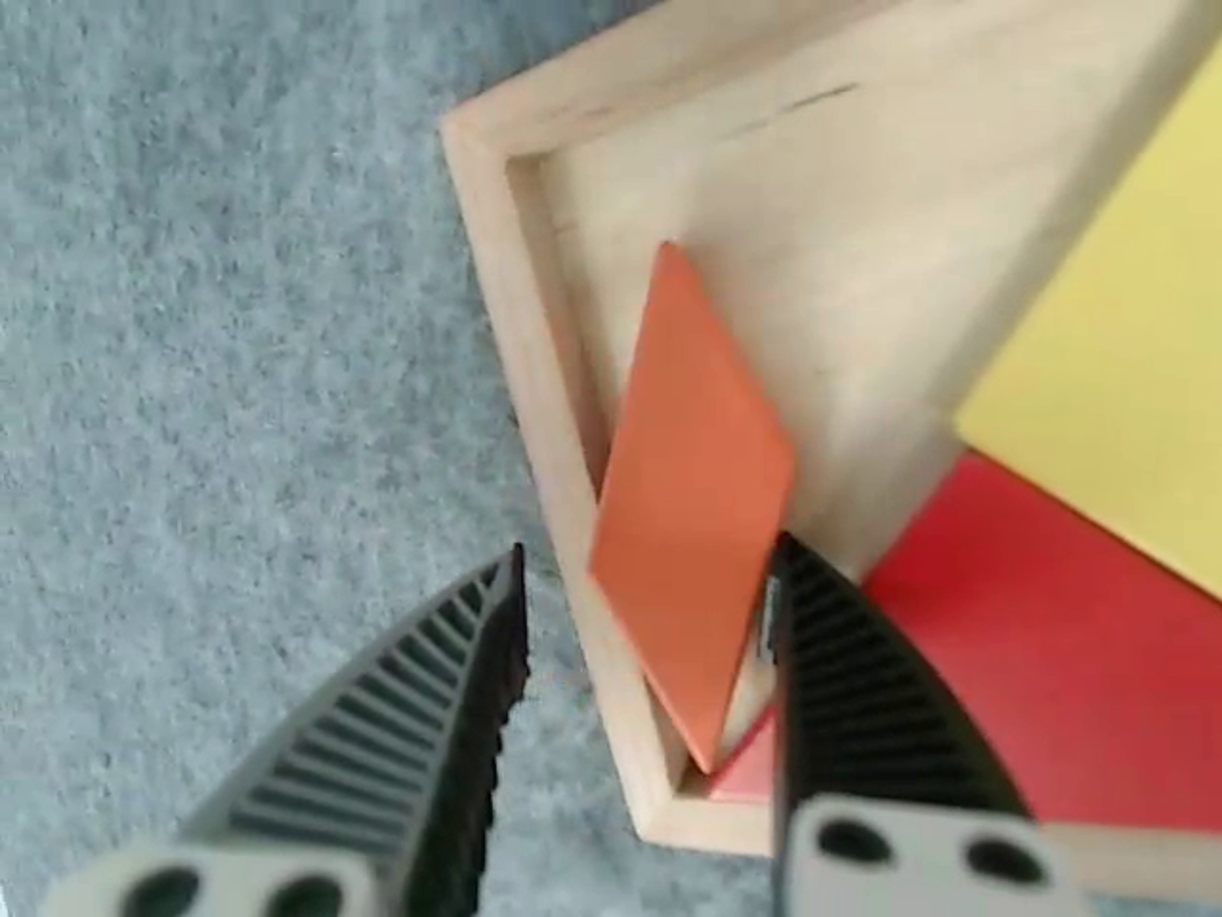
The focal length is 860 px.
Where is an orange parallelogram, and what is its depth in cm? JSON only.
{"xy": [692, 497], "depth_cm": 13.0}
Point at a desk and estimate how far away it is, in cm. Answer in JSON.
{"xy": [193, 383], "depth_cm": 20.1}
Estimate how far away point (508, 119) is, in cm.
13.8
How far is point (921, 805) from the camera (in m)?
0.080
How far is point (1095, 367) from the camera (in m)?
0.105
